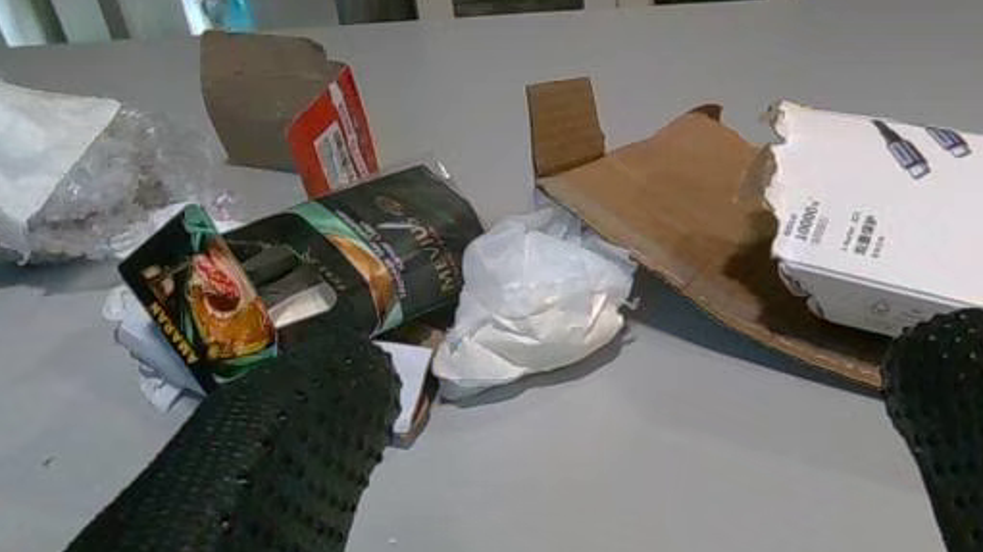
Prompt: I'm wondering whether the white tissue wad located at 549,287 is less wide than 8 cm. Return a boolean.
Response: True

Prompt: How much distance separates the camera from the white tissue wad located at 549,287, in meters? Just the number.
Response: 0.212

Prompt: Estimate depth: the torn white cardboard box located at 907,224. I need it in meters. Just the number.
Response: 0.201

